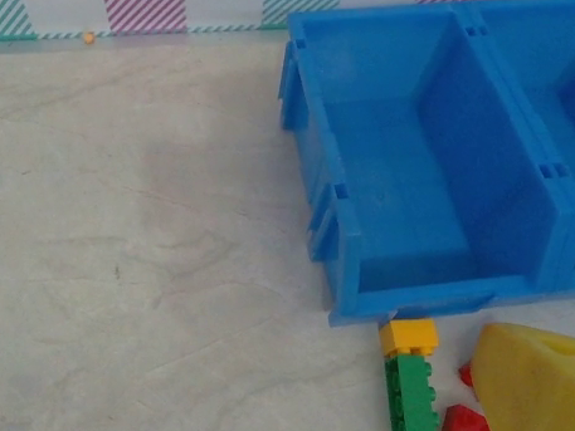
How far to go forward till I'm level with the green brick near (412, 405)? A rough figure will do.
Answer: 16 centimetres.
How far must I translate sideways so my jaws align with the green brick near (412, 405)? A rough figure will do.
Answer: 13 centimetres to the right.
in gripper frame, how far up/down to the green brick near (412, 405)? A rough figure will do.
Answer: 22 centimetres down.
